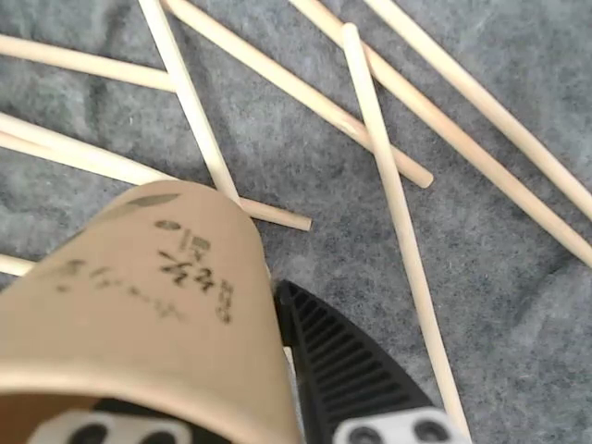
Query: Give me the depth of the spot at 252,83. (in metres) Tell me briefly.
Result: Roughly 0.140 metres from the viewpoint.
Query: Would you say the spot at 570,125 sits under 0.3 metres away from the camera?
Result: yes
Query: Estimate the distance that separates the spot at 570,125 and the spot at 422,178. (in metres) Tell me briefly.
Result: 0.051 metres
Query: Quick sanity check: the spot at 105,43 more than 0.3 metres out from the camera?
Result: no
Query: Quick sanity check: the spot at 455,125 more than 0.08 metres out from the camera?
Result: yes
